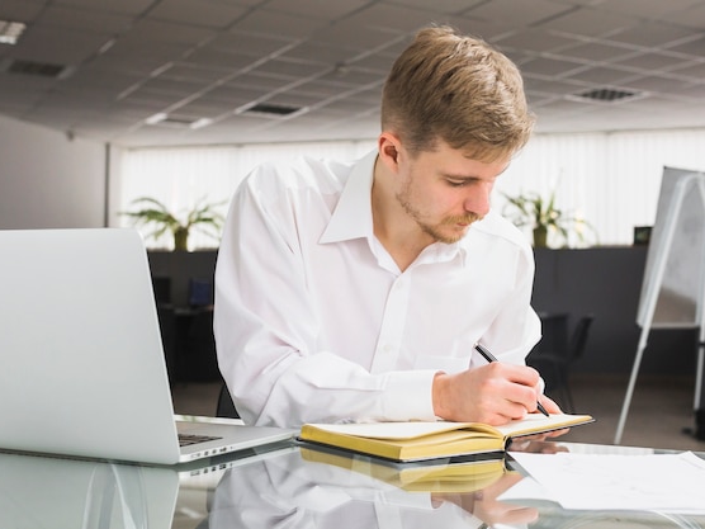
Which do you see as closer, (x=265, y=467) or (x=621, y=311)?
(x=265, y=467)

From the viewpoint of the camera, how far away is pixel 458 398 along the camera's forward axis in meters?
1.20

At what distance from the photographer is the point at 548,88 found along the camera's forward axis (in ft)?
27.1

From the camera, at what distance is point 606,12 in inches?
234

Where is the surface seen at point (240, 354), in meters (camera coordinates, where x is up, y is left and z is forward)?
(-0.15, 0.18, 1.39)

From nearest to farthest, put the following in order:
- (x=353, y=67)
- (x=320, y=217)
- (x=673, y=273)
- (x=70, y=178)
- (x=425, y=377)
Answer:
(x=425, y=377) → (x=320, y=217) → (x=673, y=273) → (x=353, y=67) → (x=70, y=178)

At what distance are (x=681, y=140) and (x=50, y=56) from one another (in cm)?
723

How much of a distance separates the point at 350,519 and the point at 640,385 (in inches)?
316

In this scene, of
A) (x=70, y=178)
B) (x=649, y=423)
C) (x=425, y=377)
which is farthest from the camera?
(x=70, y=178)

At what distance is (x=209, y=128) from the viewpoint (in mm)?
10331

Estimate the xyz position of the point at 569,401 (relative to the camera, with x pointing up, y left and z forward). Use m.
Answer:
(-1.07, -1.69, 6.62)

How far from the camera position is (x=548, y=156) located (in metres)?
10.7

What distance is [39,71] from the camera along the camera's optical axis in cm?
774

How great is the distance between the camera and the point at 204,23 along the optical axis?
6.32m

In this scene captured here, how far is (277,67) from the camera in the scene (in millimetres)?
7527

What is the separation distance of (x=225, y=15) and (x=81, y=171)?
232 inches

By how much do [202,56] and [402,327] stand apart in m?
6.05

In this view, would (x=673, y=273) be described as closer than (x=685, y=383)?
Yes

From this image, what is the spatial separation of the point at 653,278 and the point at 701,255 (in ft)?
1.28

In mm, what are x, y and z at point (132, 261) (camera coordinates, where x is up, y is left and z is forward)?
(3, 231, 897)

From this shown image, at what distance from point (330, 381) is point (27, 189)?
32.9ft

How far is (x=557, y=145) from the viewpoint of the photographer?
35.1ft
